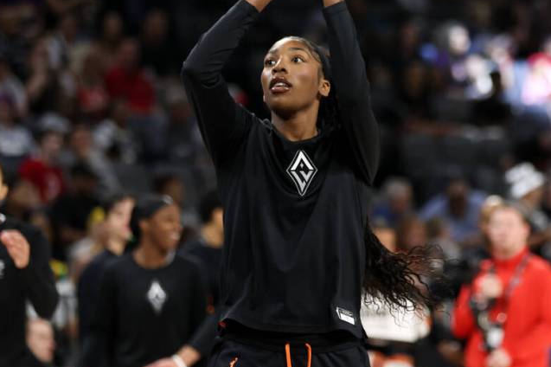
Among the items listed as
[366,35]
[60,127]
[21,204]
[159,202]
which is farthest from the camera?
[366,35]

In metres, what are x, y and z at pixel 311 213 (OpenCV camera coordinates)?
(0.12, 0.10, 8.53)

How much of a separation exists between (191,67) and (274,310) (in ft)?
2.84

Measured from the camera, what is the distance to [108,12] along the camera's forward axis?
1155 inches

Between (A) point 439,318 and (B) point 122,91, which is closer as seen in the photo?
(A) point 439,318

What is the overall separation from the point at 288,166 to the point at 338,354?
27.8 inches

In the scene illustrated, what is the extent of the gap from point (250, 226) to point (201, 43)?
2.12 feet

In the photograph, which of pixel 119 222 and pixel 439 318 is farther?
pixel 439 318

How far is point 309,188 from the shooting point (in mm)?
8605

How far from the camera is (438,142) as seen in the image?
29.3m

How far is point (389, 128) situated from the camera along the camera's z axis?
28.6 m

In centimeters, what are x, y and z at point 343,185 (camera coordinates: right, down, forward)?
(24, 1, 867)

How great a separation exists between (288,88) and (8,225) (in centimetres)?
361

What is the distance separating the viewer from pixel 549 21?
36225mm

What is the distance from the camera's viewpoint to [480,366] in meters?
14.7

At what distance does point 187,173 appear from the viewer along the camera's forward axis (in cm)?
2491

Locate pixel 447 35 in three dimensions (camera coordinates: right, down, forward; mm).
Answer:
(2294, -1977, 33391)

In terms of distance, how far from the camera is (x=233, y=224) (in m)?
8.63

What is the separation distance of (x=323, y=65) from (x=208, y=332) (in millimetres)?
4656

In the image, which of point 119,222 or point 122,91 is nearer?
point 119,222

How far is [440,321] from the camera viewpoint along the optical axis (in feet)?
68.6

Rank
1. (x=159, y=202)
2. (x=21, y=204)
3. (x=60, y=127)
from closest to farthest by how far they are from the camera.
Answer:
(x=159, y=202) → (x=21, y=204) → (x=60, y=127)

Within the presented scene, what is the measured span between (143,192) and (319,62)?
1510 centimetres
